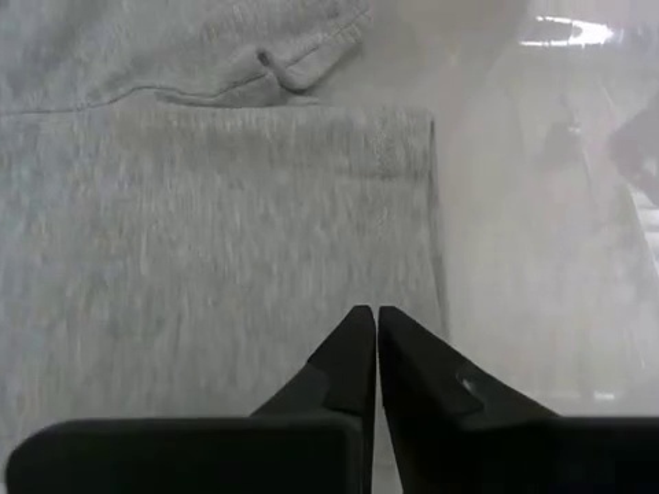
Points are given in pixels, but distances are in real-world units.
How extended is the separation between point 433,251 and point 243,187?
0.06m

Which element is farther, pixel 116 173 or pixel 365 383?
pixel 116 173

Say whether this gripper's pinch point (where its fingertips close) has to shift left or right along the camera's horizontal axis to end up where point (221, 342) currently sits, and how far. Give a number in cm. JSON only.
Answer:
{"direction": "left", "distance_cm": 4.1}

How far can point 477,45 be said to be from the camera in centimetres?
19.2

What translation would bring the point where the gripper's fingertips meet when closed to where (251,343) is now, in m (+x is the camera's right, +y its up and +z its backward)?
(-0.033, -0.007, -0.015)

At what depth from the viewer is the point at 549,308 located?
143 millimetres

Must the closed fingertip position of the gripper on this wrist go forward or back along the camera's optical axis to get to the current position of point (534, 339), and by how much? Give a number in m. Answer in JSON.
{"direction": "forward", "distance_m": 0.030}

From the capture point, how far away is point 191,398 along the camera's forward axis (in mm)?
119

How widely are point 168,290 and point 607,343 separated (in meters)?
0.14

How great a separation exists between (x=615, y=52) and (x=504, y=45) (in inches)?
2.16

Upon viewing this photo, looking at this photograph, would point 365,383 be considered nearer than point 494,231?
Yes

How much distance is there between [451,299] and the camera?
138 mm

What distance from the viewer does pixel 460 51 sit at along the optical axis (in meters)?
0.19

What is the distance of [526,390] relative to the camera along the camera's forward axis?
0.439 ft

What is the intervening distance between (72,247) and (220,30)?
102 millimetres

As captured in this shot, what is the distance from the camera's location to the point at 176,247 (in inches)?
5.21

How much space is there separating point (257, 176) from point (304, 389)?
0.307 feet

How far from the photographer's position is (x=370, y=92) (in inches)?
6.64

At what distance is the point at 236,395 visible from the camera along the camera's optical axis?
11.9 cm

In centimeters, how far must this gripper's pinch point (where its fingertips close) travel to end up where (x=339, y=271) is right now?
2.9

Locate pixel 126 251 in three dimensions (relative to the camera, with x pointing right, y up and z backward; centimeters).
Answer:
(-5.9, -0.1, -13.1)

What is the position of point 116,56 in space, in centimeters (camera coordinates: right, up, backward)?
(-7.8, 6.9, -16.3)

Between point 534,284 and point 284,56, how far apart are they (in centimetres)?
12.3

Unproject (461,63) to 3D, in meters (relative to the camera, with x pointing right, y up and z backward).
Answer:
(0.056, 0.077, -0.187)

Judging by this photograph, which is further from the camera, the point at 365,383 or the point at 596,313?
the point at 596,313
